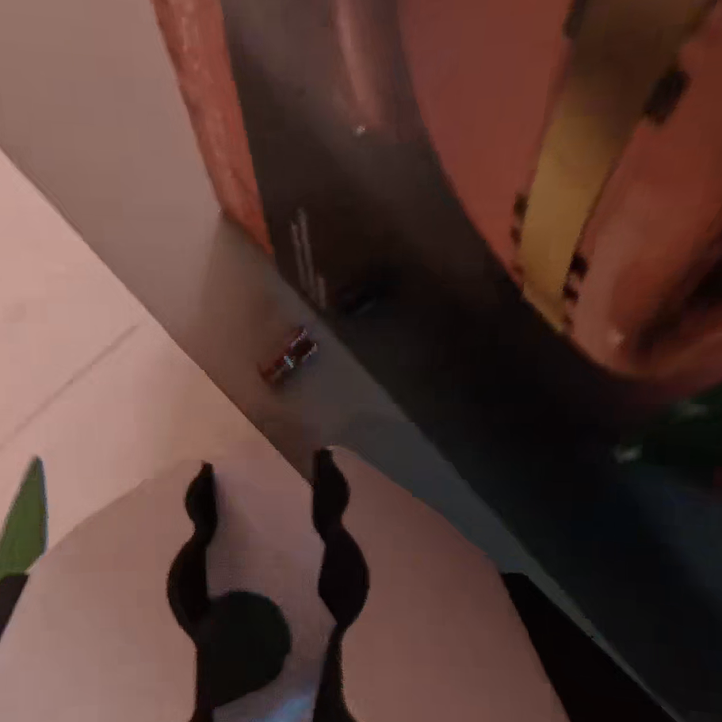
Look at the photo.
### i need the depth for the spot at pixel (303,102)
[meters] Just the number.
0.090

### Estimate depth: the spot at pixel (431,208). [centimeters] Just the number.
8.0

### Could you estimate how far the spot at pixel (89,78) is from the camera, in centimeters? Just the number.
17.9

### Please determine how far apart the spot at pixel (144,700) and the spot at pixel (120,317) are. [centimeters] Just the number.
11.0

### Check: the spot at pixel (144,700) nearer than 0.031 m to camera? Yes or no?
no

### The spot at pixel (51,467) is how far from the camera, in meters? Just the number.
0.142

